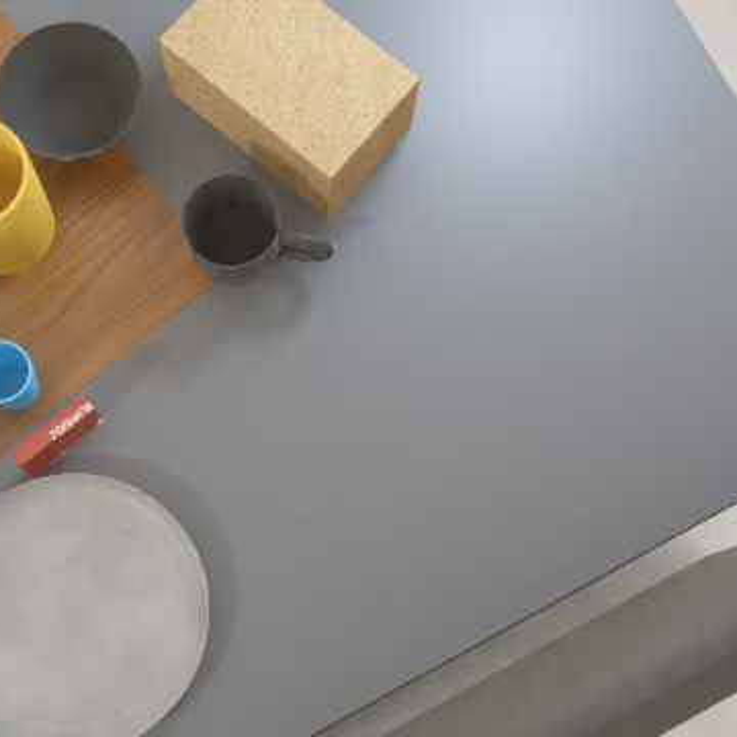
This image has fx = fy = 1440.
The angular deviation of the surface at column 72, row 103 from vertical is 90 deg.
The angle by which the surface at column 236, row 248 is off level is 0 deg.
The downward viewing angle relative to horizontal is 77 deg.
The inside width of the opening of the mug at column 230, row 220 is 3 inches.
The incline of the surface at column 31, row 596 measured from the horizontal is 0 deg.
